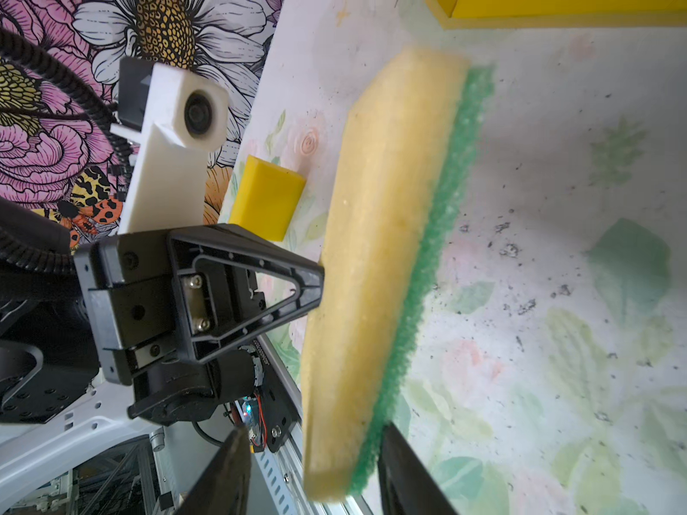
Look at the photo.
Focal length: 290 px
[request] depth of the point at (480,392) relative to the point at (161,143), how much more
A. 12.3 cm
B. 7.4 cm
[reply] B. 7.4 cm
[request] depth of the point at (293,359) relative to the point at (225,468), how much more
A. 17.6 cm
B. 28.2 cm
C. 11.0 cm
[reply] B. 28.2 cm
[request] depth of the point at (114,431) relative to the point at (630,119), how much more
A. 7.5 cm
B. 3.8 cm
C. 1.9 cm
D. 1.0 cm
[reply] A. 7.5 cm
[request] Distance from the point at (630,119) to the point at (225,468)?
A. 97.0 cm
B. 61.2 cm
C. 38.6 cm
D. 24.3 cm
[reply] D. 24.3 cm
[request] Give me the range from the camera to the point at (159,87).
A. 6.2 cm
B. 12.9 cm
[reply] B. 12.9 cm
